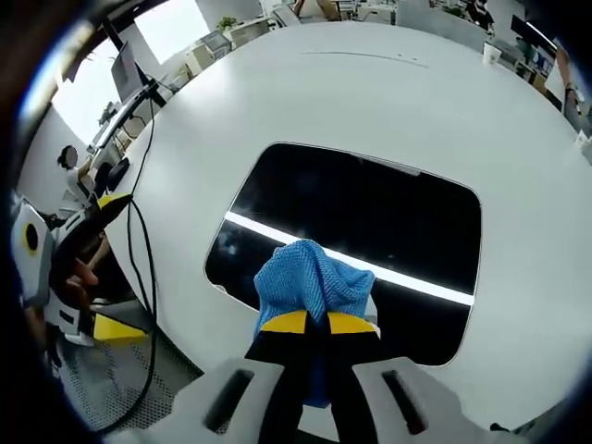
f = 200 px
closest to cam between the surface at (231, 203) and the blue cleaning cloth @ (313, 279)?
The blue cleaning cloth @ (313, 279) is the nearer one.

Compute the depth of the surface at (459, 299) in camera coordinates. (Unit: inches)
Close to 4.2 inches.

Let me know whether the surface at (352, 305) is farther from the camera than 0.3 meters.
Nope

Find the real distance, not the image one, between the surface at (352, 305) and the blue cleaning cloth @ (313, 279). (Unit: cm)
Somewhere around 3.0 centimeters.

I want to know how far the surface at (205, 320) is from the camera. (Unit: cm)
About 14.7 centimeters from the camera.

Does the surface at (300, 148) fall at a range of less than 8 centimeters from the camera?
Nope

